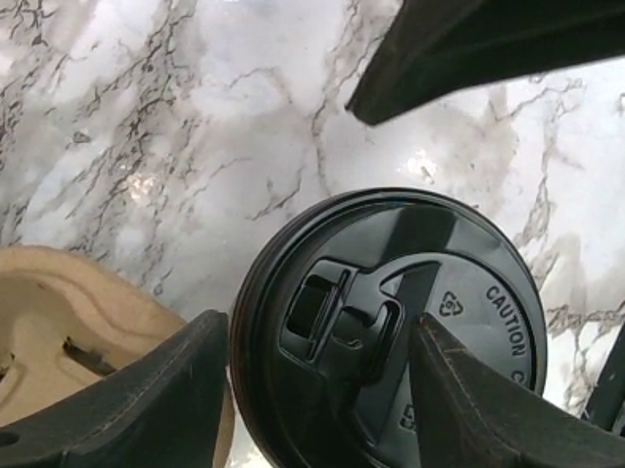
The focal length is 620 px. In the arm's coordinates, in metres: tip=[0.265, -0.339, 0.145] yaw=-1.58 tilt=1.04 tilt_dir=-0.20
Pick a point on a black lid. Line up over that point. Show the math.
Black lid: at (337, 289)
Going straight down, the gripper lands at: (314, 328)
Offset right in the image ~ 0.006 m
Offset up in the image ~ 0.010 m
Image right, in the arm's axes = (cos(yaw), sin(yaw)) = (cos(-1.58), sin(-1.58)) = (-0.009, -1.000)
Image up, in the arm's axes = (-sin(yaw), cos(yaw)) = (1.000, -0.009)
Move = offset right * image right + offset up * image up = 0.006 * (-0.009, -1.000) + 0.010 * (1.000, -0.009) = (0.010, -0.006) m
New position = tip + move = (0.265, -0.339) + (0.010, -0.006) = (0.275, -0.345) m
Distance to move = sqrt(0.010**2 + (-0.006)**2) = 0.012 m
Lined up already (within 0.02 m)? 0.012 < 0.02, so yes
